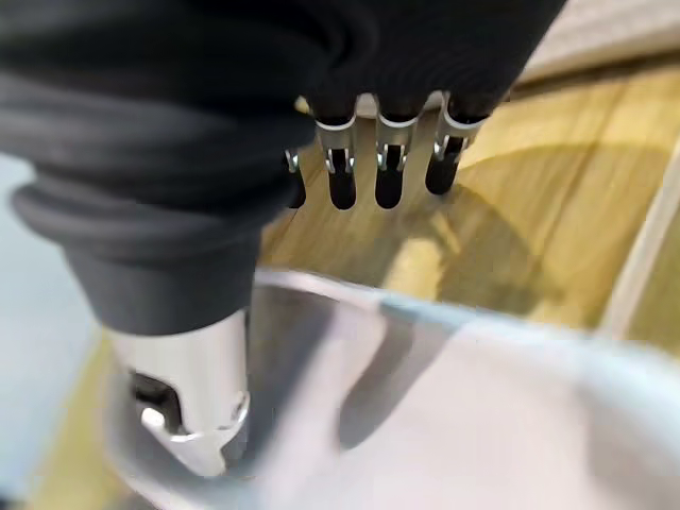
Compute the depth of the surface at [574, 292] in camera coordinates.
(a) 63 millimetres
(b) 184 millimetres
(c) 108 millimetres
c
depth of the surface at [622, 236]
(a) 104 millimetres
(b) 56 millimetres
a
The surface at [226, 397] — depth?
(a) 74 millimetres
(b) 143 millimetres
a
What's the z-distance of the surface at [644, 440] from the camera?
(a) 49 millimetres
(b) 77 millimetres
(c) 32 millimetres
b
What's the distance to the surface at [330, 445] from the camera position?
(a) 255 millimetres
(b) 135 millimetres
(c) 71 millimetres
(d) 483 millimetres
b
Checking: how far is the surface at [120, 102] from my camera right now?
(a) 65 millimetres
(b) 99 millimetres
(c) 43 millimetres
c
